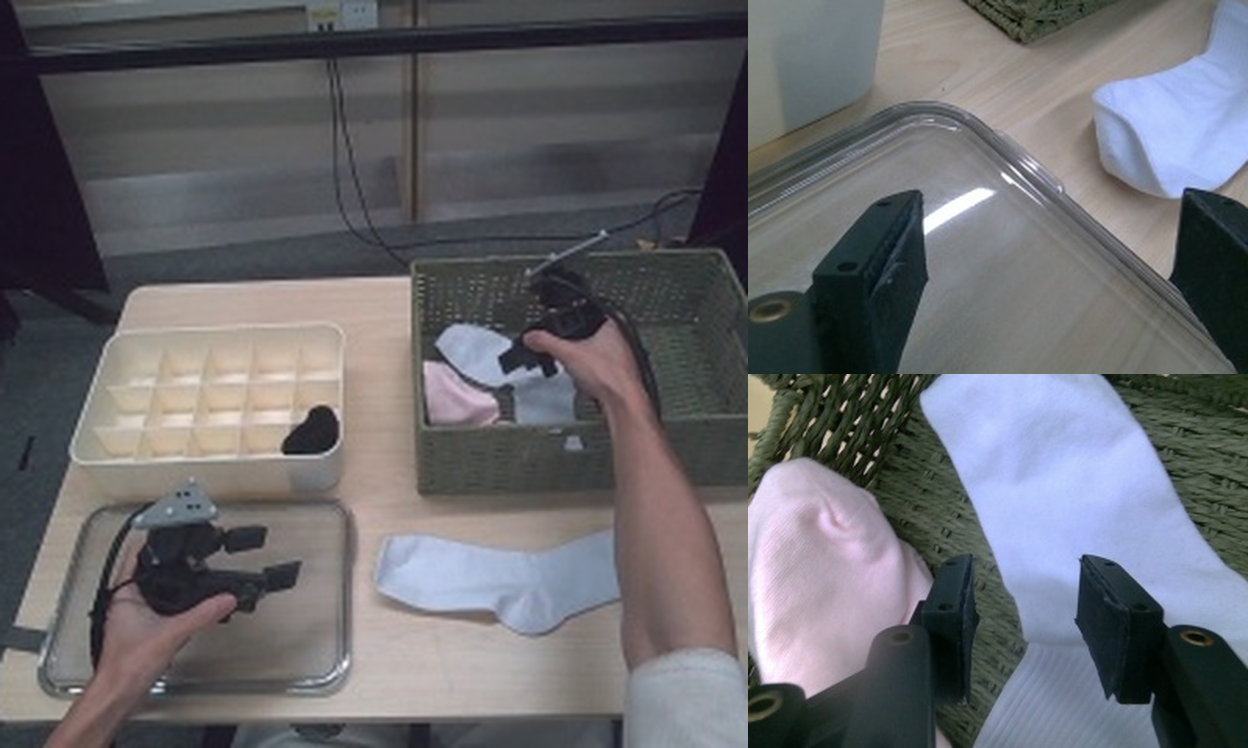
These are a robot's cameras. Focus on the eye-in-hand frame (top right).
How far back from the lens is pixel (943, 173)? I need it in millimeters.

186mm.

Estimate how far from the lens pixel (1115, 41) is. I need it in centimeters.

28.8cm.

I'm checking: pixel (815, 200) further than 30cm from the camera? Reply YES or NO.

NO.

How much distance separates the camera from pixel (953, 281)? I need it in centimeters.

15.9cm.

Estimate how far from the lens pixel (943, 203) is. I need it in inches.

7.0in.

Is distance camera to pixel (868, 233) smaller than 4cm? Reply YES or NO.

NO.

